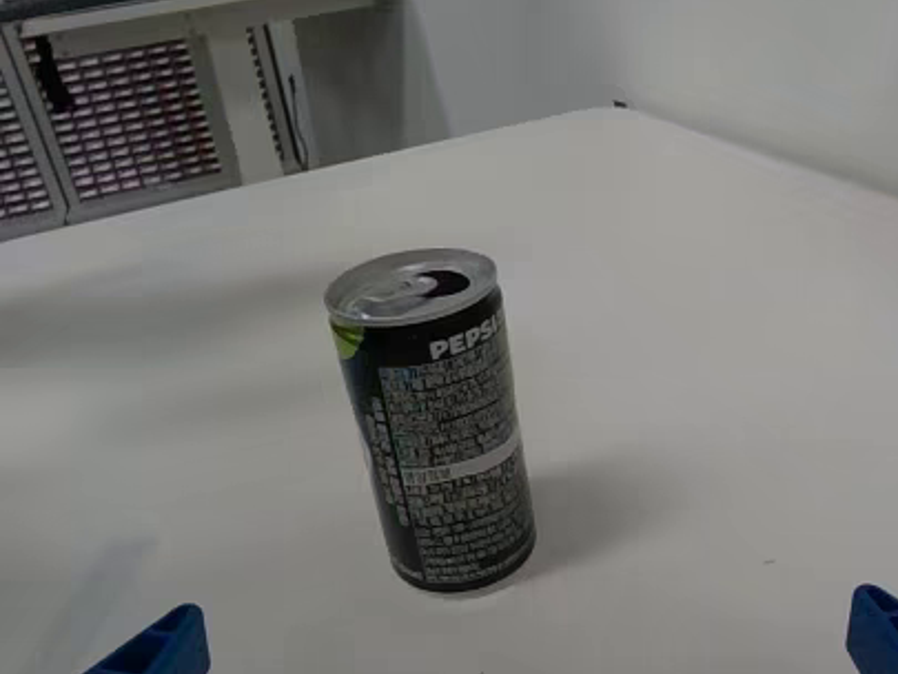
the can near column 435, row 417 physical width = 4.9 centimetres
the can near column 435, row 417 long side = 11.3 centimetres
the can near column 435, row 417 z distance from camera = 25.7 centimetres
